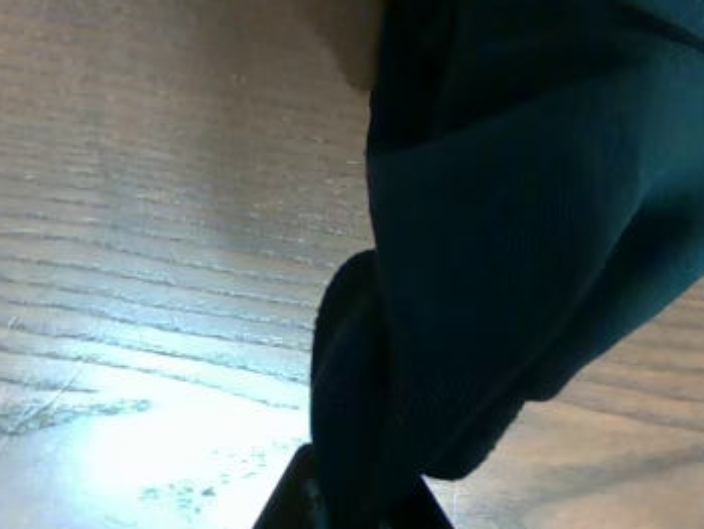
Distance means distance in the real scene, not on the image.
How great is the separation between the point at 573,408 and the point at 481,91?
0.121 m

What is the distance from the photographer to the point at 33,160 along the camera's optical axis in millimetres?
197

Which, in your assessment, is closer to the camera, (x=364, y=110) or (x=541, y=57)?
(x=541, y=57)

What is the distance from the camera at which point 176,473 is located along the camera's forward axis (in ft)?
0.712

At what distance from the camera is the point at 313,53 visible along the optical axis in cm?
20.6

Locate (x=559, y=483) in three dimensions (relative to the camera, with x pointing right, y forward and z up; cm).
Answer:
(7.6, 24.1, -8.0)

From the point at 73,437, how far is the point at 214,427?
0.044 m

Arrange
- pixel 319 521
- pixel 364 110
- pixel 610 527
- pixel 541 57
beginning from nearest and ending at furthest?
pixel 319 521, pixel 541 57, pixel 364 110, pixel 610 527

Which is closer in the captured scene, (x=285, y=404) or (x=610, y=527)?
(x=285, y=404)

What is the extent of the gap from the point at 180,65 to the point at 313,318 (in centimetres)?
9.0

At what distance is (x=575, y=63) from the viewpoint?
0.189m

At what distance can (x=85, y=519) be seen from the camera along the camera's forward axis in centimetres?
21.4

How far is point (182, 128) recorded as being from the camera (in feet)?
0.664

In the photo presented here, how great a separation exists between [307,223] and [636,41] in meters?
0.114

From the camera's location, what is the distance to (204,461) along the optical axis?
21.8 centimetres

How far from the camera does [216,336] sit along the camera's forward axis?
0.699 ft

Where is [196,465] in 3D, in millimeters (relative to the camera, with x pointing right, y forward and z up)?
(-51, 218, -66)

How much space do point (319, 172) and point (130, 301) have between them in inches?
2.86

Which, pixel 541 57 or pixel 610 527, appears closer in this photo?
pixel 541 57

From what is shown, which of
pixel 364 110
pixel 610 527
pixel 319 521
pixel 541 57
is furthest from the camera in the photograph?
pixel 610 527

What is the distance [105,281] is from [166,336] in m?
0.025

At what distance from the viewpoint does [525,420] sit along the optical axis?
235mm

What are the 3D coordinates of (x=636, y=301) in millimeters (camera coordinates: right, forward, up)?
(89, 204, -12)
